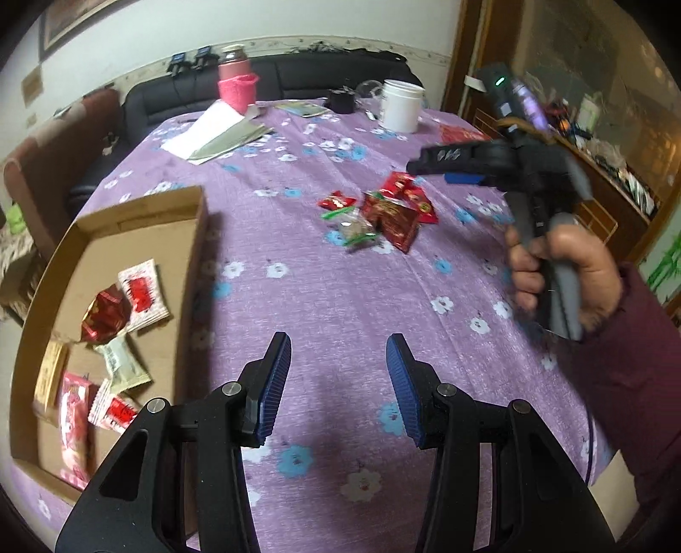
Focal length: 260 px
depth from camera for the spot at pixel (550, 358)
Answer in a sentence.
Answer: It's about 18.3 centimeters away.
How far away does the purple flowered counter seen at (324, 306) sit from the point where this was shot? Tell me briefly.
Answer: 20.9 centimeters or so.
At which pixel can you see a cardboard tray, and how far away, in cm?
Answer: (187, 263), 17.7 centimeters
